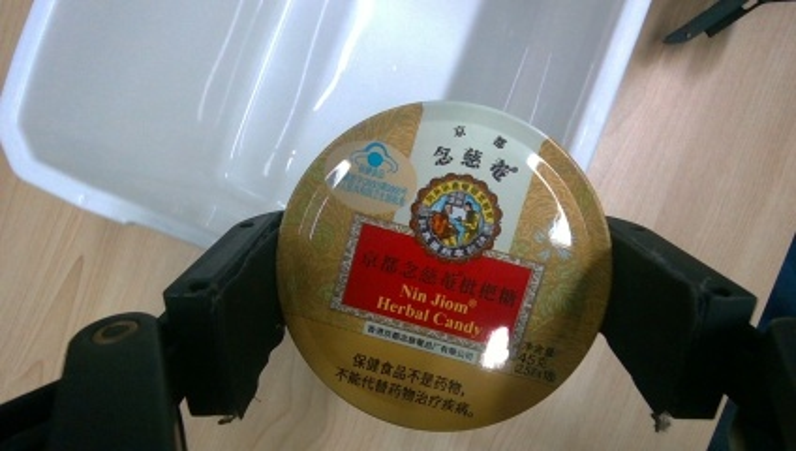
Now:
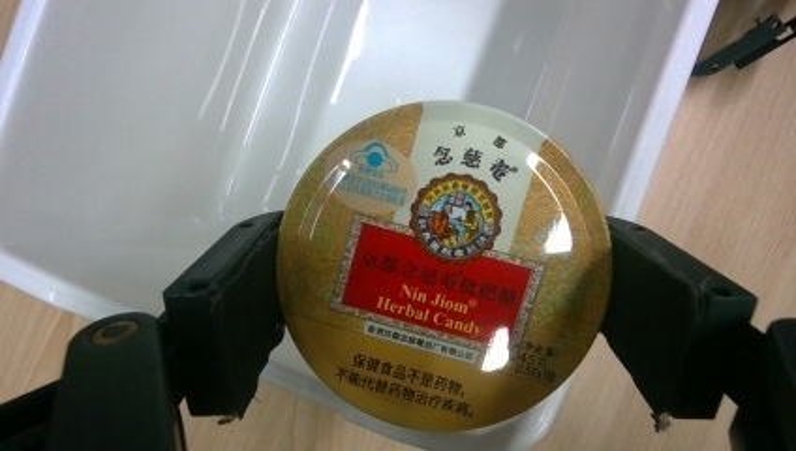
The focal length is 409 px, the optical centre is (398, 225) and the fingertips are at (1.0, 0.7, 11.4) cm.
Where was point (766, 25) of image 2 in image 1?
out of view
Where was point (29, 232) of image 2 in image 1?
[57, 148]
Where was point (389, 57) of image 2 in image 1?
[381, 53]
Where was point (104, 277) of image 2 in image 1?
[127, 194]
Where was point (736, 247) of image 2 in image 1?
[710, 207]
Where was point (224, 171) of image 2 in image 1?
[226, 142]
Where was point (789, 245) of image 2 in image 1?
[759, 204]
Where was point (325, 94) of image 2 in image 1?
[321, 84]
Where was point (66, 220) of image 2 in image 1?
[89, 148]
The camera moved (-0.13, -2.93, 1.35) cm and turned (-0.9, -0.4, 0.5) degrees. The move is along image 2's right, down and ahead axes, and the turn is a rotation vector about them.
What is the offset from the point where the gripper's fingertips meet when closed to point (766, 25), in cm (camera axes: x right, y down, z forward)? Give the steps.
Same point in image 1: out of view, so can't triangulate
Depth by eye ≈ 20.3 cm
Right of the camera ≈ 18.4 cm
Down from the camera ≈ -10.0 cm
Offset = (right, down, depth) - fingertips = (18.4, -10.0, 20.3) - (1.0, 0.7, 11.4) = (17.4, -10.7, 8.9) cm
Would closing now pinch that exact spot? no
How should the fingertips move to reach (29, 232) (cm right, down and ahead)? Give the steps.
Same point in image 1: (57, 148)
Lens distortion: small
With the camera's turn undone = (57, 148) rotated by (0.9, 0.4, -0.5) degrees = (60, 145)
Disparity in y = 145 - 232 = -87 px
Pixels from centre = 145 - 225 = -80 px
Depth = (focal length · move down - pixels from centre · move ahead) / disparity = (409 · (-2.93) - (-80) · 1.35) / (-87) = (-1198.37 - (-108)) / (-87) = -1090.37 / (-87) = 12.5 cm
Right of the camera = (x - centre x) · depth / focal length = (29 - 398) · 12.5 / 409 = -11.3 cm
Down from the camera = (y - centre y) · depth / focal length = (232 - 225) · 12.5 / 409 = 0.2 cm
Offset = (right, down, depth) - fingertips = (-11.3, 0.2, 12.5) - (1.0, 0.7, 11.4) = (-12.3, -0.5, 1.1) cm
Would closing now pinch that exact spot? no
